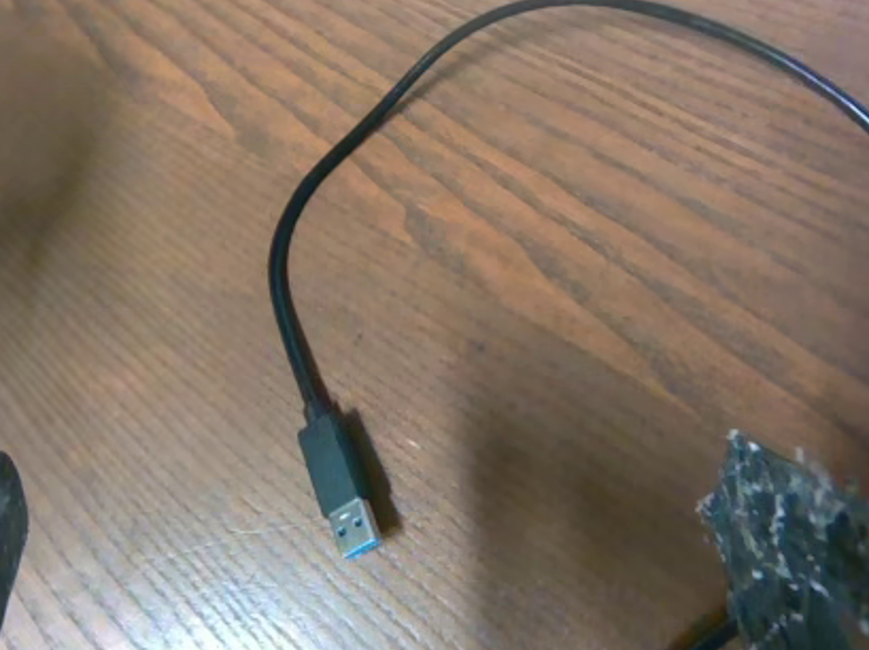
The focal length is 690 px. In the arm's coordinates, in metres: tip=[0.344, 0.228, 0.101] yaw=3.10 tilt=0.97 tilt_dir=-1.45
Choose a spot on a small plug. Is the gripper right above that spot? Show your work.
Small plug: at (334, 466)
Going straight down, the gripper lands at: (443, 601)
Error right in the image ≈ -0.028 m
Error up in the image ≈ 0.034 m
Image right, in the arm's axes = (cos(yaw), sin(yaw)) = (cos(3.10), sin(3.10)) = (-0.999, 0.042)
Image up, in the arm's axes = (-sin(yaw), cos(yaw)) = (-0.042, -0.999)
Move = error right × image right + error up × image up = -0.028 × (-0.999, 0.042) + 0.034 × (-0.042, -0.999) = (0.027, -0.035) m
Goal = tip + move = (0.344, 0.228) + (0.027, -0.035) = (0.371, 0.193) m
Distance to move = √(0.027² + (-0.035)²) = 0.044 m
Lined up (within 0.02 m)? 0.044 ≥ 0.02, so no
